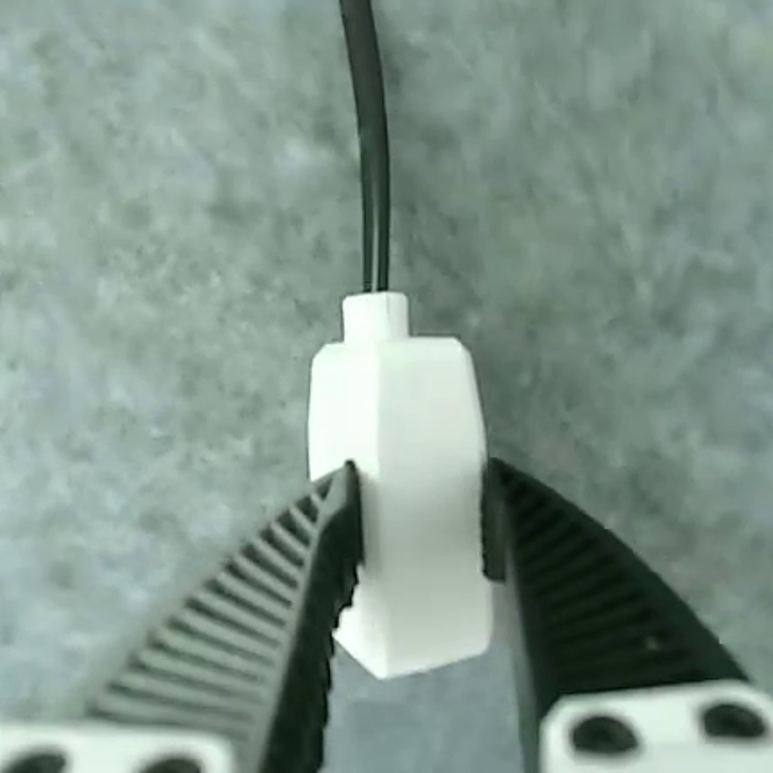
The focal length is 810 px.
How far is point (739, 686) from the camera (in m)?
0.079
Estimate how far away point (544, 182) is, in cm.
14.4
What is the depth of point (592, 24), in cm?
14.2
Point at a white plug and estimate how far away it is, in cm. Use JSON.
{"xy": [395, 404], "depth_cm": 11.9}
